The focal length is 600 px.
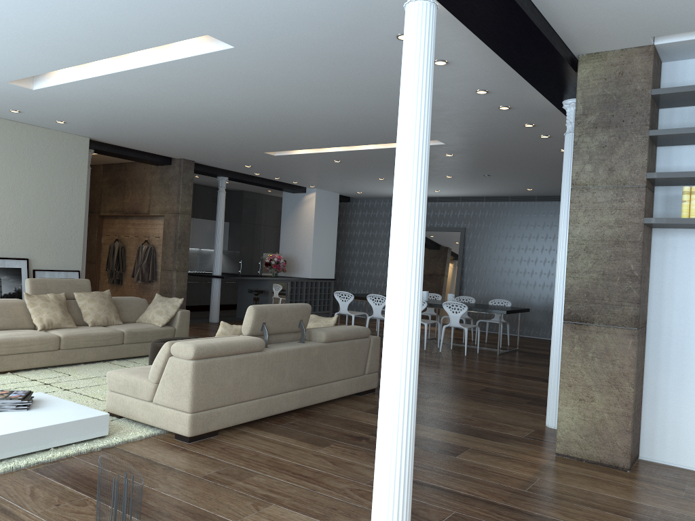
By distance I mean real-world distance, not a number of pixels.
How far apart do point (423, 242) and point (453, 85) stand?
3027 mm

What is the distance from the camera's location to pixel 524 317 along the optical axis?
12.8 metres

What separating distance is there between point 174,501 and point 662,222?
358cm

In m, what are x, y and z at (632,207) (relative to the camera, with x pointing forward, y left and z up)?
(4.25, -2.01, 0.37)

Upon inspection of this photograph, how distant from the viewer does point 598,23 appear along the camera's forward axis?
3.92 m

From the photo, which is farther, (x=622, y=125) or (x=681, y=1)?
(x=622, y=125)

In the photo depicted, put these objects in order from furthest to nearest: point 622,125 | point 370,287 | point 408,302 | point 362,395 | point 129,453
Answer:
point 370,287, point 362,395, point 622,125, point 129,453, point 408,302

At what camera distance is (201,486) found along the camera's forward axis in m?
3.49

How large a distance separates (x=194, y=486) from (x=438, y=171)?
7.83m

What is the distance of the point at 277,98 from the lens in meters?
6.23

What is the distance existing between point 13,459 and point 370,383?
341 centimetres

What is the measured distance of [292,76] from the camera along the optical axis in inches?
214

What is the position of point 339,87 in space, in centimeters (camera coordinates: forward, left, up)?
(569, 7, 164)

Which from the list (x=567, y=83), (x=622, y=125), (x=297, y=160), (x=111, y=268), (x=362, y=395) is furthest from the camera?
(x=111, y=268)

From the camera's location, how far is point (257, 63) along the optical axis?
513cm

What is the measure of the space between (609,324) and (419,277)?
2146 millimetres

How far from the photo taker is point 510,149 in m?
8.11

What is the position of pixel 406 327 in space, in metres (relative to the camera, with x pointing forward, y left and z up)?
(2.83, -0.28, -0.32)

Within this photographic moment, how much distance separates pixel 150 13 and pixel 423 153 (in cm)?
250

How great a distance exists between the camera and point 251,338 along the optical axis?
4779mm

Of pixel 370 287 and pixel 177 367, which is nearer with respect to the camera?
pixel 177 367

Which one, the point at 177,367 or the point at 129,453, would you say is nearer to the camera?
the point at 129,453

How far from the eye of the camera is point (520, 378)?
765 cm
